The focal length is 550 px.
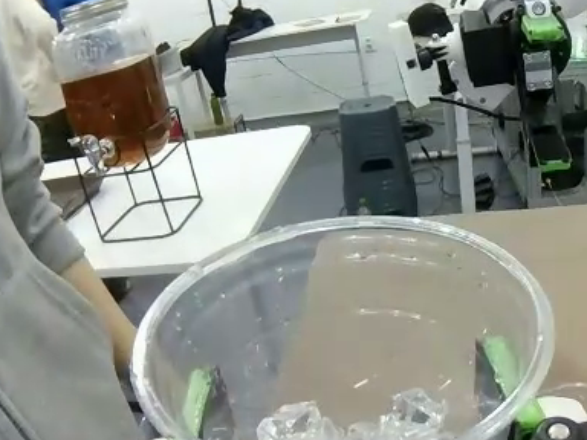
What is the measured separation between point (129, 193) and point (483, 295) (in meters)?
1.001

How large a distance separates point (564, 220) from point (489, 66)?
35.3cm

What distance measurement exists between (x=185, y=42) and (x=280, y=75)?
0.799 m

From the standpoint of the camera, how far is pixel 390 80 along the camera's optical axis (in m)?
3.695

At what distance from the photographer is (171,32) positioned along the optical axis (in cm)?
390.8

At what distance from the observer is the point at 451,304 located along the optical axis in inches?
5.71

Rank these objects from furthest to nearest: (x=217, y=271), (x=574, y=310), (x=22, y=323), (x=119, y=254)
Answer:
(x=119, y=254), (x=574, y=310), (x=22, y=323), (x=217, y=271)

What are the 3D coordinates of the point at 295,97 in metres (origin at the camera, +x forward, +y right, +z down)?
(3.807, 0.010, -0.860)

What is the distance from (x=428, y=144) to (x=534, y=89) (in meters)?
3.174

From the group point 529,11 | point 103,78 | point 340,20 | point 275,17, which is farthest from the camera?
point 275,17

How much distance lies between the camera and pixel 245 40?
3076mm

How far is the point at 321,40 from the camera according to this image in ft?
10.041

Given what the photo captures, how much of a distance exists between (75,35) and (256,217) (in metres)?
0.395

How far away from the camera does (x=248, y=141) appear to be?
3.916 feet

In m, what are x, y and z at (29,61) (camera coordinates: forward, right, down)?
(2.001, -1.074, -0.625)

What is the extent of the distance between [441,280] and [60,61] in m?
0.788

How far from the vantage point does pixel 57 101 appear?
210.9 centimetres

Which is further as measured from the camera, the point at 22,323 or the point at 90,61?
the point at 90,61

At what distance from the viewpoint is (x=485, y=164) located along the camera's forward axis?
2.986 m

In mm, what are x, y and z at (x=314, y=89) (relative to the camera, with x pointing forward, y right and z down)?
(3735, 136, -899)

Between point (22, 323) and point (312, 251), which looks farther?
point (22, 323)

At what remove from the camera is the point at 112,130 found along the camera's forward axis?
0.796 metres
